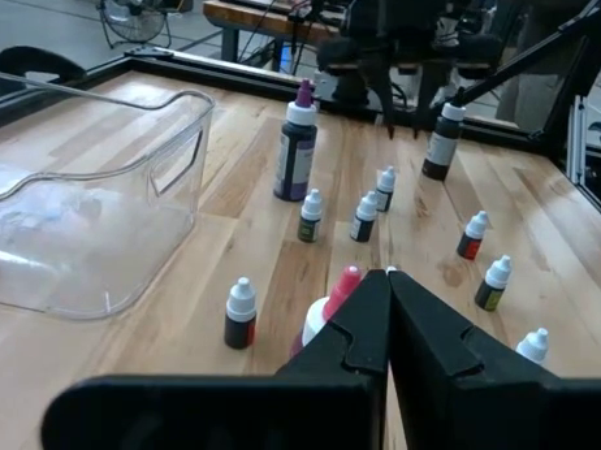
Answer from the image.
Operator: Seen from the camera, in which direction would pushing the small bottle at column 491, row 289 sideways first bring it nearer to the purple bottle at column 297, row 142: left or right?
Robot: Left.
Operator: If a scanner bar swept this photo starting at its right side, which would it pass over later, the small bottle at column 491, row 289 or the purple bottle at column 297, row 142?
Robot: The purple bottle.
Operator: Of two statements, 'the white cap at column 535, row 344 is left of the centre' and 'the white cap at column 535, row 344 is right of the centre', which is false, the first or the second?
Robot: The first.
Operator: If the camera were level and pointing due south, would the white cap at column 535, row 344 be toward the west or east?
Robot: West.
